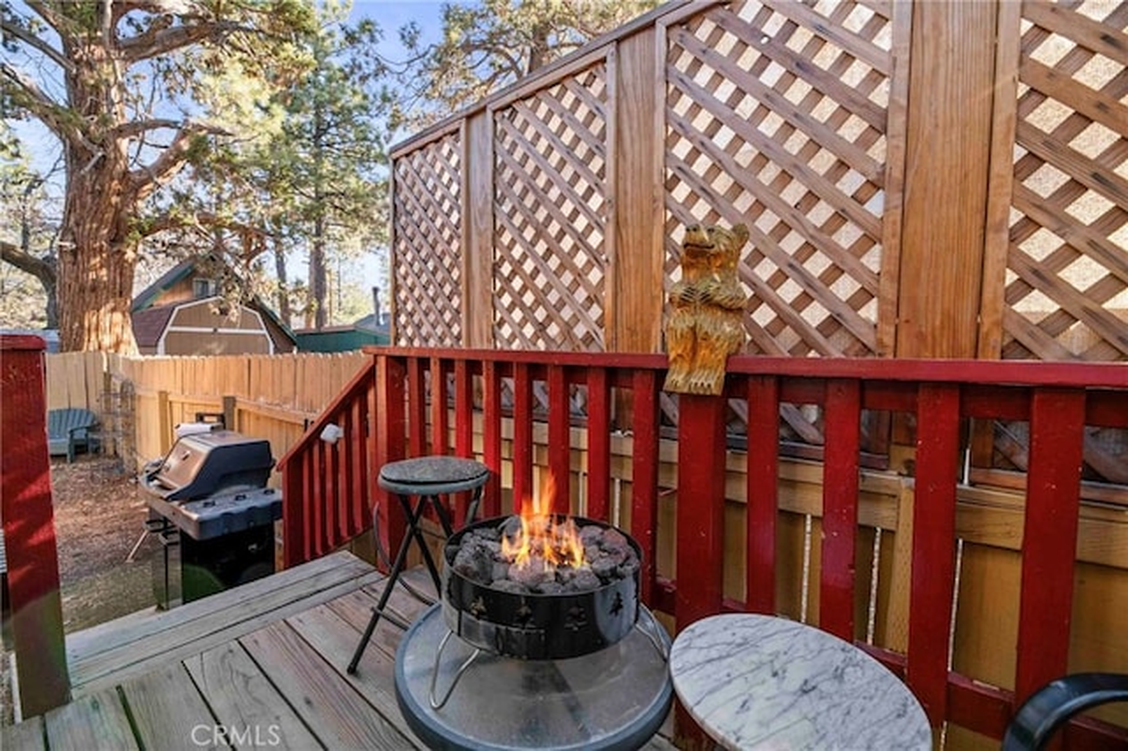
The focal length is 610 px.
The camera sees the black grill cover at a depth of 2.9 m.
The carved wooden bear statue lies at roughly 1.6 m from the camera.
The photo places the spot at pixel (734, 41) at a depth of 1.8 m.
The camera is separated from the black fire pit bowl by 1.3 m.
